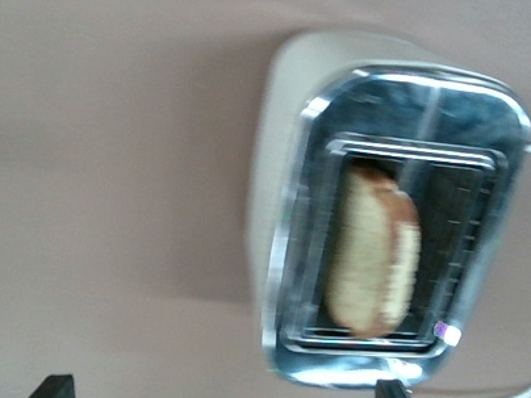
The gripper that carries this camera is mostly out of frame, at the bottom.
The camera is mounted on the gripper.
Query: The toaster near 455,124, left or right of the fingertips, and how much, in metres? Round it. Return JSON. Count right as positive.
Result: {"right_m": 0.13}
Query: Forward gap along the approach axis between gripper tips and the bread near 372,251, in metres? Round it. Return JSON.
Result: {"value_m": 0.15}
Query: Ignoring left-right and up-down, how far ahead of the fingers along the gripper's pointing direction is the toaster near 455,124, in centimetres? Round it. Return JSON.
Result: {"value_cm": 15}
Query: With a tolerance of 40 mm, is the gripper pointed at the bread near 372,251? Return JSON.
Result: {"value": false}
